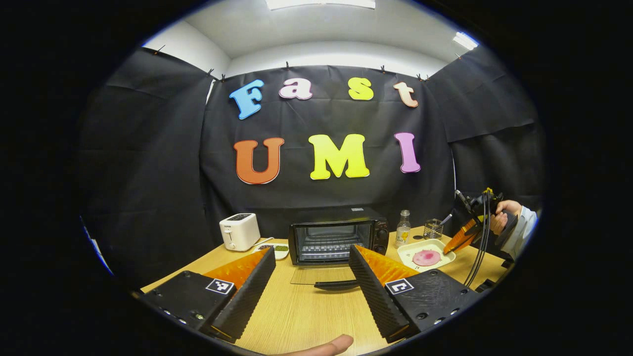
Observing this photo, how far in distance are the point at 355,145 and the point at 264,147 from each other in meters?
0.545

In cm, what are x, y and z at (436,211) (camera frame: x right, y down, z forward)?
(86.3, 24.4, 84.8)

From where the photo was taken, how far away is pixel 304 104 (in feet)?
2.934

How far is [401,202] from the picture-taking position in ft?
2.811

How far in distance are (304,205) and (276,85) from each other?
3.057ft

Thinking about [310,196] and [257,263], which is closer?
[257,263]

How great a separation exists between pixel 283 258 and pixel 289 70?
134.0 cm

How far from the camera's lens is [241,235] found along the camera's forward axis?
1.953 ft

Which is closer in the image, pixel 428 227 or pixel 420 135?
pixel 428 227

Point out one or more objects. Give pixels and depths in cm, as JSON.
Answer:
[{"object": "electric oven", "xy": [338, 241], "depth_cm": 64.4}]

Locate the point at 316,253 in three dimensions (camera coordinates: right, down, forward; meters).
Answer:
(0.007, 0.315, 0.542)

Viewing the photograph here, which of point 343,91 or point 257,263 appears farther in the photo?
point 343,91

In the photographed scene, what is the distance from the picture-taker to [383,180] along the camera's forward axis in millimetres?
860

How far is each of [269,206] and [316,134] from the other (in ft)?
1.839

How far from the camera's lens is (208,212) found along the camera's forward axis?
0.831m

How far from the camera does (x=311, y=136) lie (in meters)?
0.894

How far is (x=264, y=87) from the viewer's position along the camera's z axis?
886 millimetres

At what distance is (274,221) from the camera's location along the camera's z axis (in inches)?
34.27
